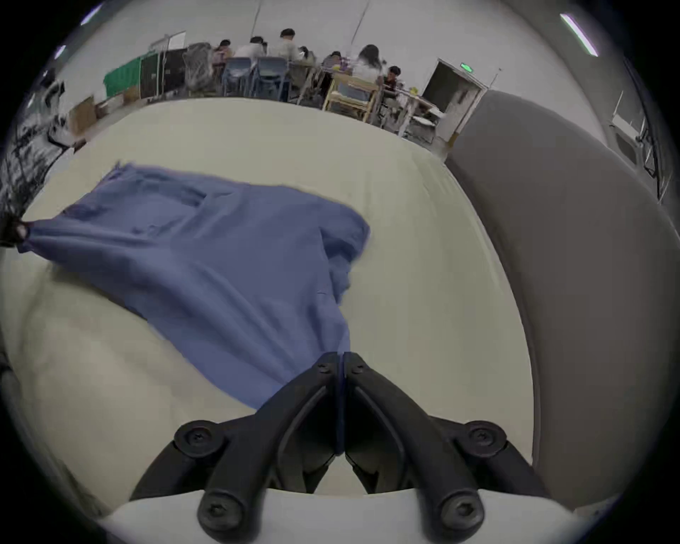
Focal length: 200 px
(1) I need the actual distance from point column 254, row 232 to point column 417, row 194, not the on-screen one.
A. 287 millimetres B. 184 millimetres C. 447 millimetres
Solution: C
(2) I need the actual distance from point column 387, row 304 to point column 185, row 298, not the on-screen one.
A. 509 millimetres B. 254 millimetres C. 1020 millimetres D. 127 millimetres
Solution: B
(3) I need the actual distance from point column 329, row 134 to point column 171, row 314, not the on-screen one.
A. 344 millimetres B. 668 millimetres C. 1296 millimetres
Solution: B
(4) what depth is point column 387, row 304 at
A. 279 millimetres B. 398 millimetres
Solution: A
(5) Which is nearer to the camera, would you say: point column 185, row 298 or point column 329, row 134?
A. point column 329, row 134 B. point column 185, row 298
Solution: B
